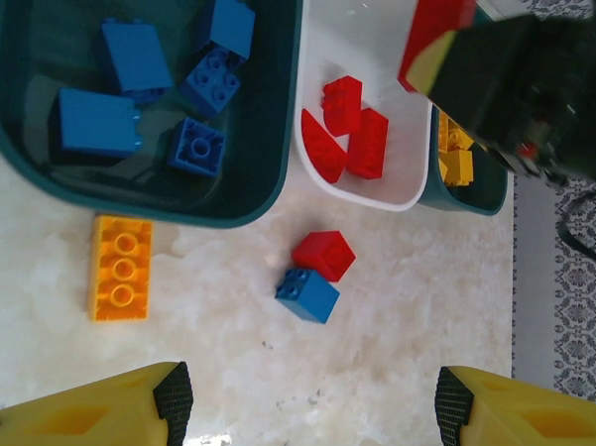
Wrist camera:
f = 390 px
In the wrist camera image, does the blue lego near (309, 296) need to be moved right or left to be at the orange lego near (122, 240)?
Left
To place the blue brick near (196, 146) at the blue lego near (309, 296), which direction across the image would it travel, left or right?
Right
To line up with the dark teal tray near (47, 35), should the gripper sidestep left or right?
Left
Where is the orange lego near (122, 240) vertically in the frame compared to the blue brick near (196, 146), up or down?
Down
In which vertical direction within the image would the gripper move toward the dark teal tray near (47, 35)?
Up
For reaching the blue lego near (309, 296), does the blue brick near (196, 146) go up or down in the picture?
Down
